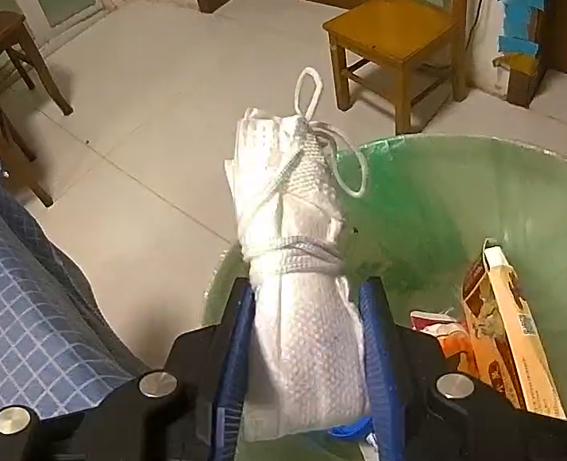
What's the camera's distance to the spot at pixel (337, 249) in inches?
Answer: 4.6
Estimate the camera's range to the spot at pixel (304, 56). I need it in inches.
Answer: 58.2
What's the range from the camera to the spot at pixel (250, 307) in inches?
Answer: 4.2
Which one is closer to the lens, the spot at pixel (561, 54) or the spot at pixel (305, 194), in this image?
Answer: spot at pixel (305, 194)
How far is the spot at pixel (256, 191) from me, looking through this camera in inches?
Answer: 4.7
What distance separates the spot at pixel (281, 228) from the camera in inches?
Answer: 4.5
